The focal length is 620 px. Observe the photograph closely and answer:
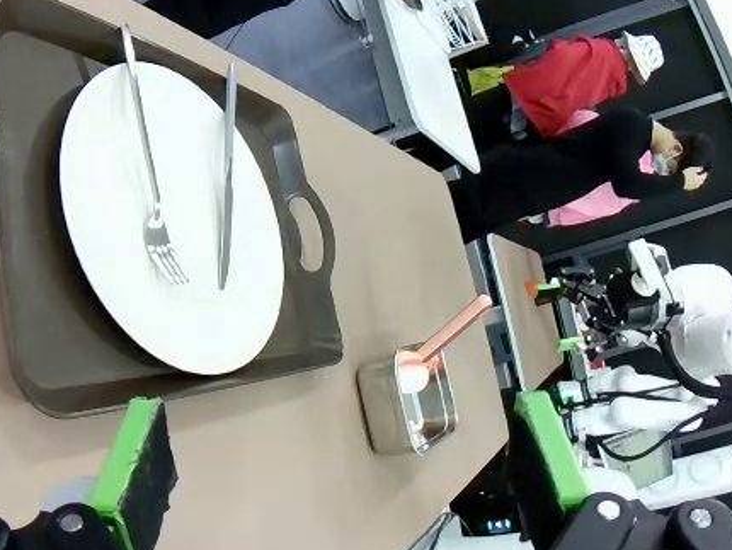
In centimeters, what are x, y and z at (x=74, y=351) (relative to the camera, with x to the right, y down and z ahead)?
(-18.5, 5.1, 36.2)

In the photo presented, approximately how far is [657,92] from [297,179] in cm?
413.2

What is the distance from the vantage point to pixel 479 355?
3.953 ft

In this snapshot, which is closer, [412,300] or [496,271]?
[412,300]

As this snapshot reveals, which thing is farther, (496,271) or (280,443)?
(496,271)

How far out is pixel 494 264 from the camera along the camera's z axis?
2.256 m

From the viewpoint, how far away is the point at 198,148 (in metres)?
0.513

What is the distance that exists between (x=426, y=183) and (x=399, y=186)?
17.6cm

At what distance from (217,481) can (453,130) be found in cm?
136.7

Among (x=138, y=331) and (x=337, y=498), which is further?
(x=337, y=498)

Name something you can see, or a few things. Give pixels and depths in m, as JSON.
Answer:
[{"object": "tray", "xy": [28, 128], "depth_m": 0.365}]

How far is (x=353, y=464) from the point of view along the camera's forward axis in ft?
2.129

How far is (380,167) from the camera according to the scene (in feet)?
3.176

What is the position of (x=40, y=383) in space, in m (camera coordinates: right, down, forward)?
(-0.194, 0.068, 0.331)

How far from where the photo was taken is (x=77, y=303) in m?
0.375

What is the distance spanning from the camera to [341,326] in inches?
27.84

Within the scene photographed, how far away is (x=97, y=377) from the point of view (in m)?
0.375

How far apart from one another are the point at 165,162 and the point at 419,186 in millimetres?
716
